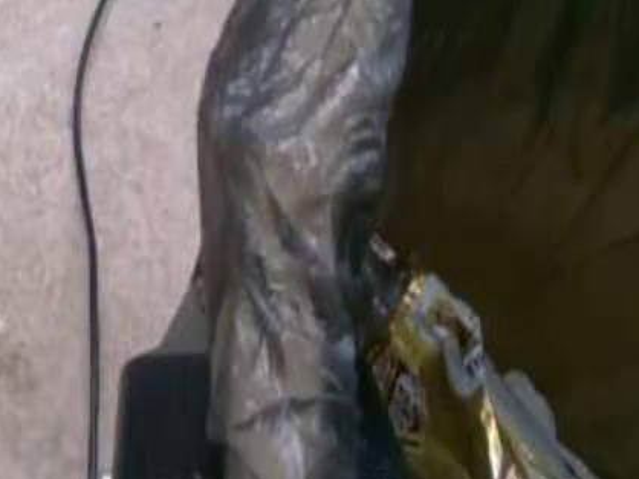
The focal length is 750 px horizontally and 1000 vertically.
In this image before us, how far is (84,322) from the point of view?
19.31 inches

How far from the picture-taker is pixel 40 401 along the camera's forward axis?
0.45 meters

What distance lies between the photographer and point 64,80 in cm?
60.0

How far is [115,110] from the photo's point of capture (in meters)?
0.59

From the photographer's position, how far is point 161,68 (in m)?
0.63

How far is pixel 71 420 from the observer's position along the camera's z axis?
0.45 m

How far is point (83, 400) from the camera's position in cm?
46.0
